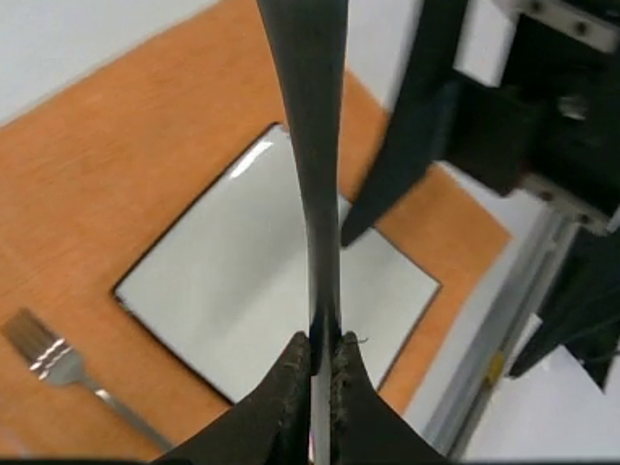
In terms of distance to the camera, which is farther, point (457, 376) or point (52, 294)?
point (457, 376)

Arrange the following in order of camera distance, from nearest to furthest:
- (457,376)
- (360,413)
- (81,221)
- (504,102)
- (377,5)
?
(360,413) → (504,102) → (81,221) → (457,376) → (377,5)

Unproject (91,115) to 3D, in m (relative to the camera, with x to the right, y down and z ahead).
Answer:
(-0.163, -0.086, 0.490)

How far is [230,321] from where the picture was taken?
481 mm

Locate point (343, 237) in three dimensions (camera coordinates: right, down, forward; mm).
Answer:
(15, 2, 279)

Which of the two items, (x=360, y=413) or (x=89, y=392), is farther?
(x=89, y=392)

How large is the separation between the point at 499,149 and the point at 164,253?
0.273 m

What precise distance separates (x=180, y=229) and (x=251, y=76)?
176 mm

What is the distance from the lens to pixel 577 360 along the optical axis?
0.682 metres

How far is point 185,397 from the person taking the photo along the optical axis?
17.74 inches

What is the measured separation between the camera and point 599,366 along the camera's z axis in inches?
27.45

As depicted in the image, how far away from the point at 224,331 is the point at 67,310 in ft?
0.359

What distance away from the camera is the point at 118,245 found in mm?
473

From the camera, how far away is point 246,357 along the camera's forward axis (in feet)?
1.562

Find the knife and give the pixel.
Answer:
(301, 72)

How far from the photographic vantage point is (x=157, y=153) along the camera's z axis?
20.20 inches

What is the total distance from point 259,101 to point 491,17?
418mm

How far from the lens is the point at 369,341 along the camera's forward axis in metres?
0.534
